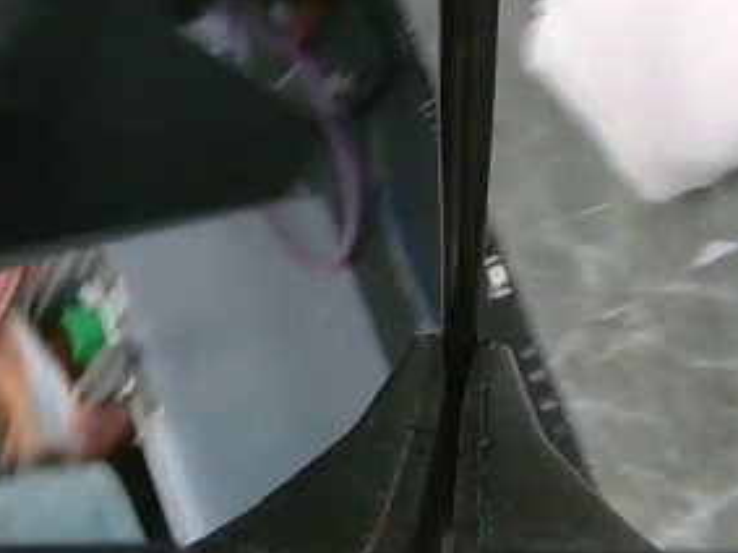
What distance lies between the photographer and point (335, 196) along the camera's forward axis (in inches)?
22.43

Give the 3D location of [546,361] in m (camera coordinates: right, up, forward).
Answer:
(0.080, -0.038, 0.454)

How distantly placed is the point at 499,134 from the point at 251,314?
0.987 feet

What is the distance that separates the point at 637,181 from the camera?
0.358 meters

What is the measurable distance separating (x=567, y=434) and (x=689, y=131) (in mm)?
171

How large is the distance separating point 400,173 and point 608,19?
0.193 meters

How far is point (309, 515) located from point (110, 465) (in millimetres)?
922

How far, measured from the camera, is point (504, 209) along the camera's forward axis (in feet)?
1.496

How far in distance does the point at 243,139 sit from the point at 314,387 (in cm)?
51.1

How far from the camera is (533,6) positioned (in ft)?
1.353

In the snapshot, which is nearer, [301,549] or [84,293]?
[301,549]

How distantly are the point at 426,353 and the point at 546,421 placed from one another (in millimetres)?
338

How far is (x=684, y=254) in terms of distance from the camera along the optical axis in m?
0.371

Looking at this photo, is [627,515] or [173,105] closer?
[173,105]

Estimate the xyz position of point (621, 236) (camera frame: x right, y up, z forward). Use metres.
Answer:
(0.100, 0.016, 0.396)

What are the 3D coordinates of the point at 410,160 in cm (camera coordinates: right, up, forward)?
(2.1, 5.7, 50.4)

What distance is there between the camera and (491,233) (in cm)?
46.7

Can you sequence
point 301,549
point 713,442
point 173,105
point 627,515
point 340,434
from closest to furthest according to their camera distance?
point 301,549 → point 173,105 → point 713,442 → point 627,515 → point 340,434

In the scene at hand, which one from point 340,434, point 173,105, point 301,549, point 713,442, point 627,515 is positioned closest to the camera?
point 301,549

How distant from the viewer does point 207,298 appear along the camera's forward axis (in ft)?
2.499

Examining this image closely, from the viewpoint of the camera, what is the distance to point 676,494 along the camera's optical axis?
0.400 metres

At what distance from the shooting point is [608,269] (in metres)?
0.406
